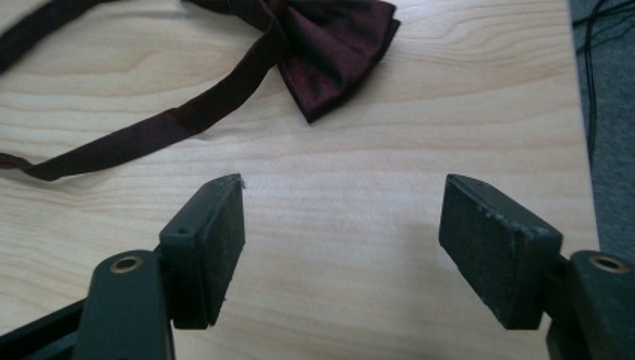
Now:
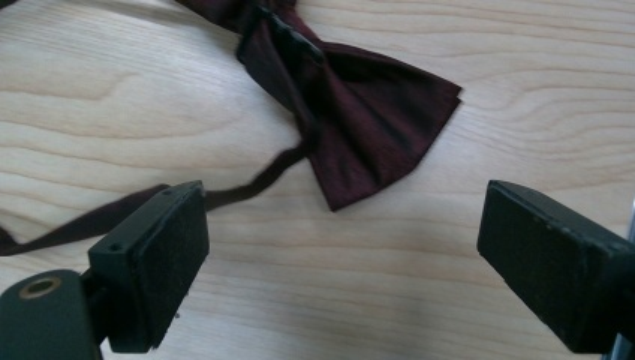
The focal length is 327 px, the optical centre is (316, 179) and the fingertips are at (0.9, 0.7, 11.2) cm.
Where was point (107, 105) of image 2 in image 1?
[132, 74]
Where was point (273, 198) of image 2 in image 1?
[258, 121]
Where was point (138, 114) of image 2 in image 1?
[155, 77]
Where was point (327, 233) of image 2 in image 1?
[306, 142]
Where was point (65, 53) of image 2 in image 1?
[107, 46]
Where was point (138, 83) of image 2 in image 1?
[158, 57]
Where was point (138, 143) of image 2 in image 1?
[153, 95]
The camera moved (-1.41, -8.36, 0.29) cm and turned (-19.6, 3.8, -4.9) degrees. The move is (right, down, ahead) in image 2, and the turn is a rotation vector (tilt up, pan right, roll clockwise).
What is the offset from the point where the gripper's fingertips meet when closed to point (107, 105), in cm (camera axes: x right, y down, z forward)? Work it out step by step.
In image 1: (132, 74)
Lens distortion: small
Without the rotation = (132, 74) rotated by (19.6, -3.8, 4.9) degrees = (76, -103)
Shift in y = -103 - 105 = -208 px
Pixels from centre = -103 - 179 = -282 px
Depth = (focal length * move down - pixels from centre * move ahead) / shift = (327 * (-8.36) - (-282) * 0.29) / (-208) = (-2733.72 - (-81.78)) / (-208) = -2651.94 / (-208) = 12.7 cm
Right of the camera = (x - centre x) * depth / focal length = (107 - 316) * 12.7 / 327 = -8.1 cm
Down from the camera = (y - centre y) * depth / focal length = (105 - 179) * 12.7 / 327 = -2.9 cm
From the fingertips = (right, down, depth) - fingertips = (-8.1, -2.9, 12.7) - (0.9, 0.7, 11.2) = (-9.0, -3.6, 1.5) cm
Between the fingers? no
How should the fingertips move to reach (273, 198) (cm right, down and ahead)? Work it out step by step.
In image 1: (258, 121)
Lens distortion: small
Without the rotation = (258, 121) rotated by (19.6, -3.8, 4.9) degrees = (237, -16)
Shift in y = -16 - 198 = -214 px
Pixels from centre = -16 - 179 = -195 px
Depth = (focal length * move down - pixels from centre * move ahead) / shift = (327 * (-8.36) - (-195) * 0.29) / (-214) = (-2733.72 - (-56.55)) / (-214) = -2677.17 / (-214) = 12.5 cm
Right of the camera = (x - centre x) * depth / focal length = (273 - 316) * 12.5 / 327 = -1.6 cm
Down from the camera = (y - centre y) * depth / focal length = (198 - 179) * 12.5 / 327 = 0.7 cm
From the fingertips = (right, down, depth) - fingertips = (-1.6, 0.7, 12.5) - (0.9, 0.7, 11.2) = (-2.5, 0.0, 1.3) cm
Between the fingers? maybe
